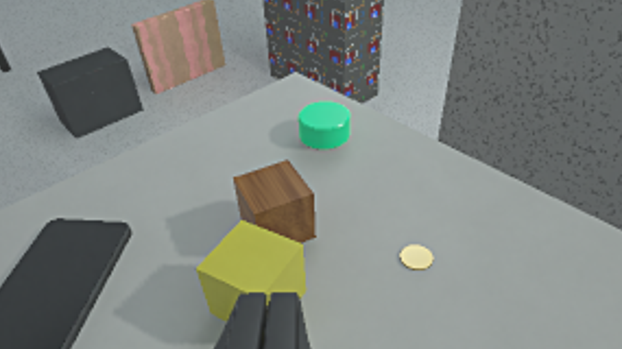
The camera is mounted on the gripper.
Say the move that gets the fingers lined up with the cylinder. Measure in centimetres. right: 3.1 centimetres; up: 2.6 centimetres
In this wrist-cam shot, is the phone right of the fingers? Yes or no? no
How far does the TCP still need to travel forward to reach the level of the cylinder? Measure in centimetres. 29.4 centimetres
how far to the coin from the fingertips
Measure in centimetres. 20.5 centimetres
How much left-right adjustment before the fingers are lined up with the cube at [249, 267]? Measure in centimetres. left: 1.9 centimetres
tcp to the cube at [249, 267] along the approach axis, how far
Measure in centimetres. 12.5 centimetres
